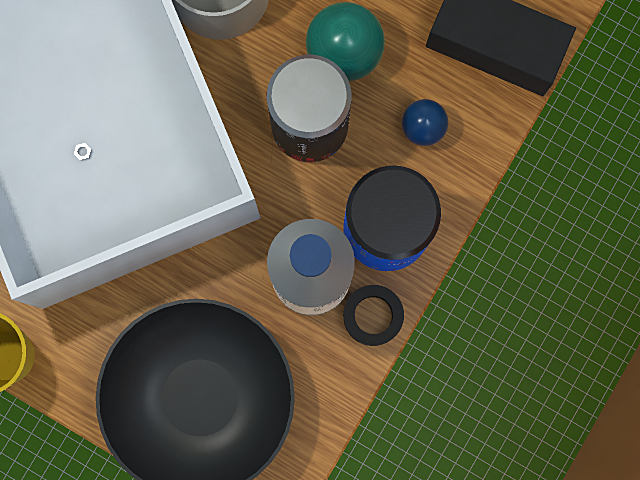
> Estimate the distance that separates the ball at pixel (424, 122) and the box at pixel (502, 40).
Approx. 9.3 cm.
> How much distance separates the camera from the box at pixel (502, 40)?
Approx. 114.8 cm.
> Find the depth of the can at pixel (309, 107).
Approx. 106.9 cm.
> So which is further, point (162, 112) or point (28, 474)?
Point (28, 474).
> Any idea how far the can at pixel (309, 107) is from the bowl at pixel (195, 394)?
Approx. 26.8 cm.
